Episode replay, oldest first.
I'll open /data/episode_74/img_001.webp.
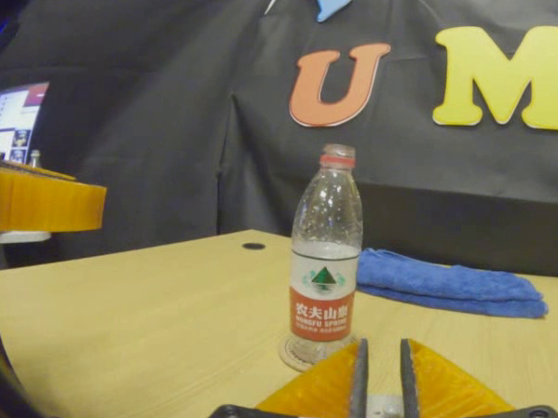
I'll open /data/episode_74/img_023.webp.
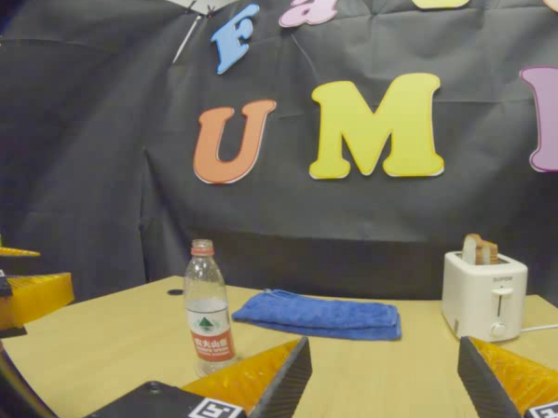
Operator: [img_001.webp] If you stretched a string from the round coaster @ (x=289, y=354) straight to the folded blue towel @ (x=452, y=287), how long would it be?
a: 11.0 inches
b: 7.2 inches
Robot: a: 11.0 inches
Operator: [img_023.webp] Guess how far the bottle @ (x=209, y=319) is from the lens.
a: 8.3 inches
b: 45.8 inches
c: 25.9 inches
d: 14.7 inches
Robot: d: 14.7 inches
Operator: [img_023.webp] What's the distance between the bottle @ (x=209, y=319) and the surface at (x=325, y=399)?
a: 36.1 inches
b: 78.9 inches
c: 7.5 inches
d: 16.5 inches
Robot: c: 7.5 inches
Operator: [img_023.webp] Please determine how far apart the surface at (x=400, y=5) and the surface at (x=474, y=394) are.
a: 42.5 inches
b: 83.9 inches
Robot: a: 42.5 inches
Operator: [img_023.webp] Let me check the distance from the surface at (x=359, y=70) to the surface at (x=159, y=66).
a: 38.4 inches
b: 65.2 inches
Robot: a: 38.4 inches
